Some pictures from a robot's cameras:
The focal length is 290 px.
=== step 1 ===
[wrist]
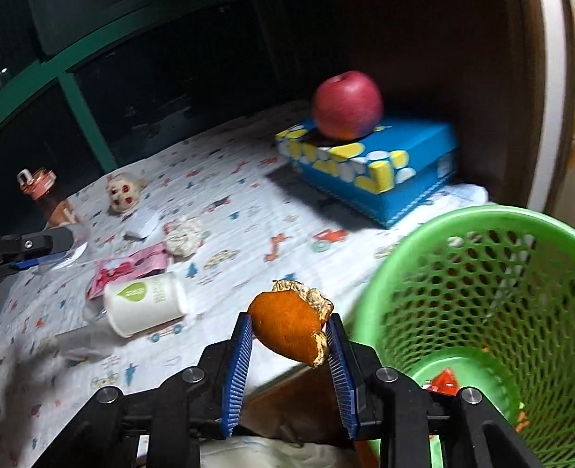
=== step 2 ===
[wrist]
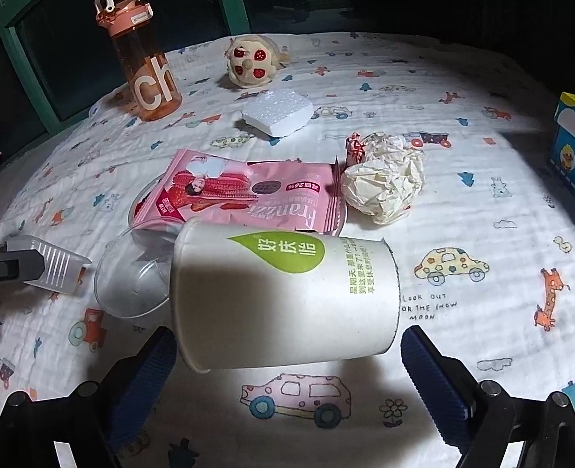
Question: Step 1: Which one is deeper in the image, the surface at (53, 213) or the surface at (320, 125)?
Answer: The surface at (53, 213) is deeper.

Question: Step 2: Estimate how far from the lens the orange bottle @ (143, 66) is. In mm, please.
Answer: About 335 millimetres from the camera.

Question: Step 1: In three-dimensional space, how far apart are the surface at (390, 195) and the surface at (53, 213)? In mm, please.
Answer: Around 665 millimetres.

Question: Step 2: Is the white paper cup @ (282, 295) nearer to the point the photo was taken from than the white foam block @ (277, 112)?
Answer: Yes

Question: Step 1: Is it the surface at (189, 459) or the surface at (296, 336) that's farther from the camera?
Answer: The surface at (296, 336) sits farther back.

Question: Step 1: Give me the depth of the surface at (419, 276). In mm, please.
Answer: Looks like 249 millimetres.

